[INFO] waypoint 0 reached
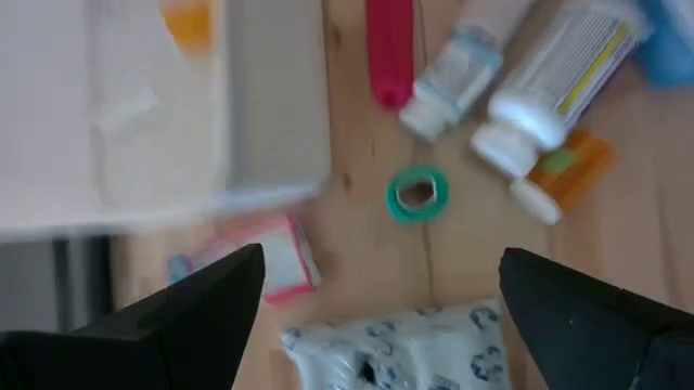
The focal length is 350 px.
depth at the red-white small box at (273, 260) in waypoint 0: 34.5 cm
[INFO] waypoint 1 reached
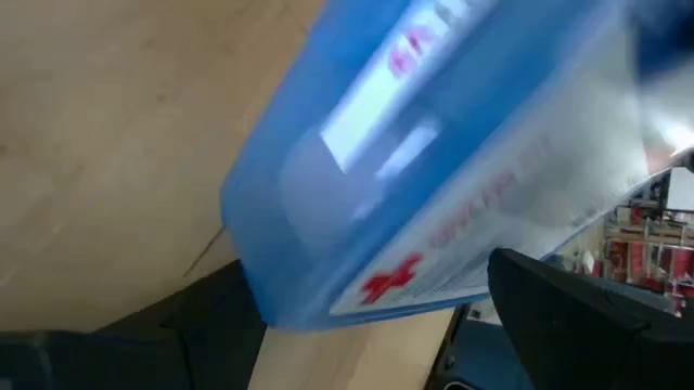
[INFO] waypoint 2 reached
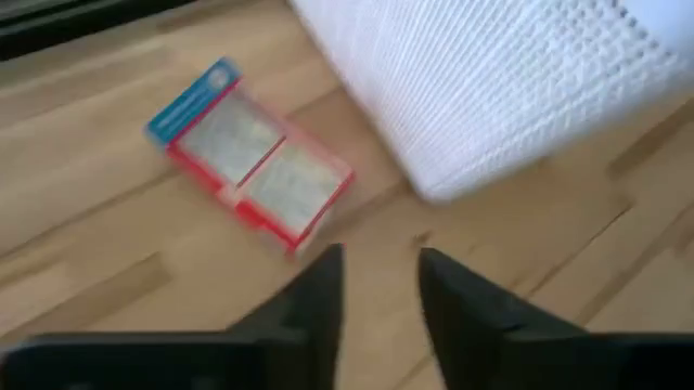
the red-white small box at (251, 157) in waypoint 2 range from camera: 25.8 cm
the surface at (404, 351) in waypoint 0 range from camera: 28.8 cm
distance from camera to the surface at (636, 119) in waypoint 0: 29.9 cm
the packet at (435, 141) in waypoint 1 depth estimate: 6.2 cm
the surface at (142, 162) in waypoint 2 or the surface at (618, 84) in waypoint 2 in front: the surface at (618, 84) in waypoint 2
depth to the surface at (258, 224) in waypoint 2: 25.0 cm
